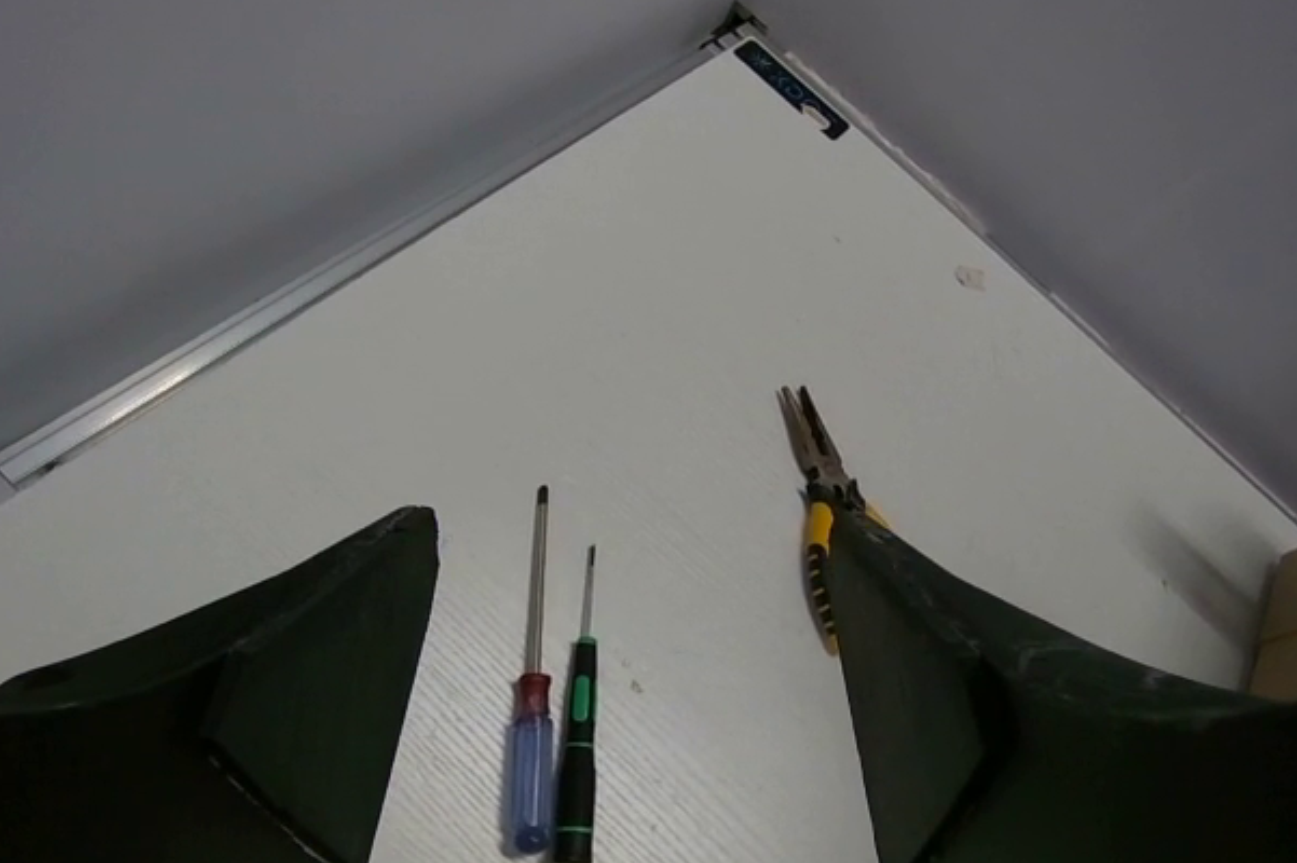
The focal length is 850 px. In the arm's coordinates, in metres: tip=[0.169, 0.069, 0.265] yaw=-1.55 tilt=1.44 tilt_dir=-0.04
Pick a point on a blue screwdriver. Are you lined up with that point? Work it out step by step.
Blue screwdriver: pixel (529, 786)
Spot straight below the gripper: (392, 761)
Offset right in the image ~ 0.057 m
Offset up in the image ~ -0.007 m
Image right, in the arm's axes = (cos(yaw), sin(yaw)) = (cos(-1.55), sin(-1.55)) = (0.021, -1.000)
Image up, in the arm's axes = (-sin(yaw), cos(yaw)) = (1.000, 0.021)
Move = offset right * image right + offset up * image up = 0.057 * (0.021, -1.000) + (-0.007) * (1.000, 0.021) = (-0.006, -0.057) m
Goal = tip + move = (0.169, 0.069) + (-0.006, -0.057) = (0.163, 0.012) m
Length of the move = sqrt((-0.006)**2 + (-0.057)**2) = 0.057 m
Lined up (within 0.02 m)? 0.057 >= 0.02, so no
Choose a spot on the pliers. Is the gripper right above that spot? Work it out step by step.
Pliers: pixel (831, 490)
Spot straight below the gripper: (392, 761)
Offset right in the image ~ 0.221 m
Offset up in the image ~ 0.164 m
Image right, in the arm's axes = (cos(yaw), sin(yaw)) = (cos(-1.55), sin(-1.55)) = (0.021, -1.000)
Image up, in the arm's axes = (-sin(yaw), cos(yaw)) = (1.000, 0.021)
Move = offset right * image right + offset up * image up = 0.221 * (0.021, -1.000) + 0.164 * (1.000, 0.021) = (0.169, -0.218) m
Goal = tip + move = (0.169, 0.069) + (0.169, -0.218) = (0.338, -0.149) m
Length of the move = sqrt(0.169**2 + (-0.218)**2) = 0.276 m
Lined up (within 0.02 m)? 0.276 >= 0.02, so no
